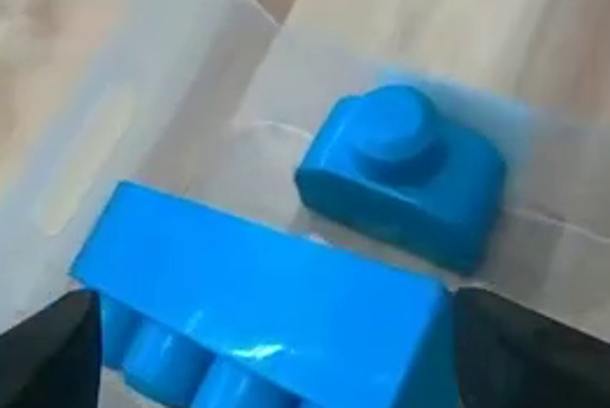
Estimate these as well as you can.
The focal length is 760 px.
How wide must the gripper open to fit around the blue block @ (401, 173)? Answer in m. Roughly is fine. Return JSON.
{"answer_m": 0.06}
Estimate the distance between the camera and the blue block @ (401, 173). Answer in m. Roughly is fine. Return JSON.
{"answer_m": 0.23}
